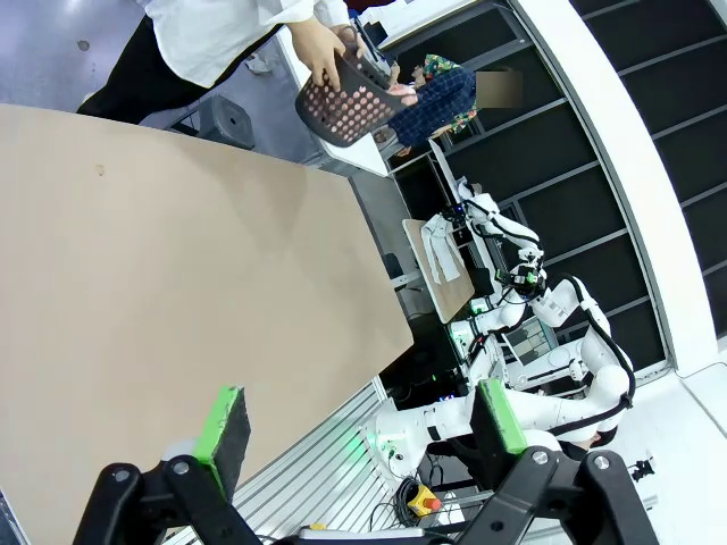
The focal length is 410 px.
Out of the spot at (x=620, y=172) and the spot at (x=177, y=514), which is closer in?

the spot at (x=177, y=514)

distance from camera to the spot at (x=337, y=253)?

1.07 m

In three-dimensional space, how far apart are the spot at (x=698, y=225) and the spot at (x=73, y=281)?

4.91 m

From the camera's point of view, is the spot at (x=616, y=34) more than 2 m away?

yep

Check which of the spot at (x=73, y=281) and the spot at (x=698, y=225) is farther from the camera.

the spot at (x=698, y=225)

